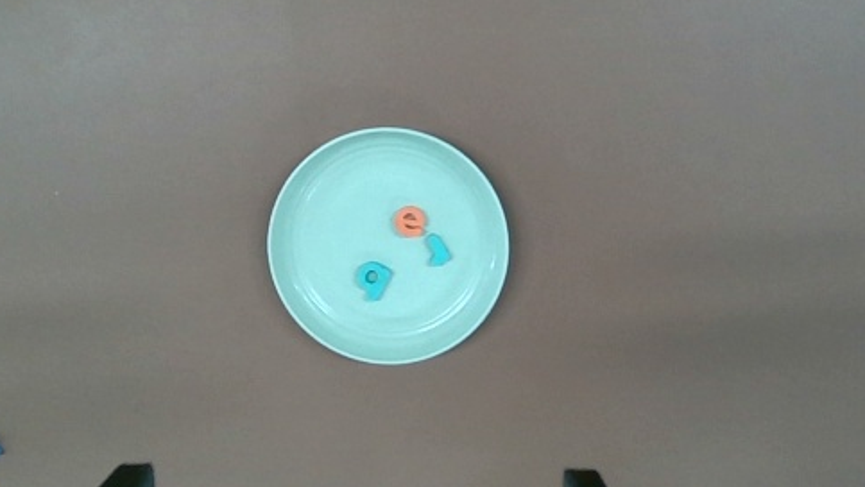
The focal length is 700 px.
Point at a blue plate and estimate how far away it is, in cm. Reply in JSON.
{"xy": [389, 239], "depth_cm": 58.7}
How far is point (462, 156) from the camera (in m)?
0.548
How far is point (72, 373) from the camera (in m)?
0.632
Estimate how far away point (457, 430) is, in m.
0.621
